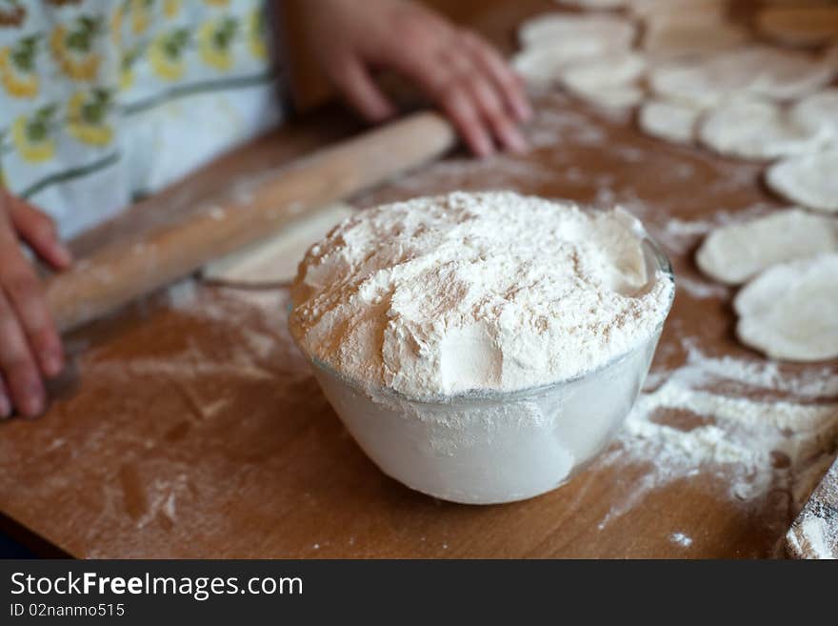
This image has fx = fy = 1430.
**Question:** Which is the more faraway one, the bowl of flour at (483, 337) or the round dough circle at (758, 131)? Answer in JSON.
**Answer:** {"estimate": "round dough circle"}

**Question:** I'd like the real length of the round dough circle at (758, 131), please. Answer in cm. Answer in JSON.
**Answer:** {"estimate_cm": 9.6}

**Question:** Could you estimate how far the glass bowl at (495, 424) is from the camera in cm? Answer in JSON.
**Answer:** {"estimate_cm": 72.1}

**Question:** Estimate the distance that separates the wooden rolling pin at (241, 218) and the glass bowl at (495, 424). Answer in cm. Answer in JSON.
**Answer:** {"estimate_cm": 35.2}

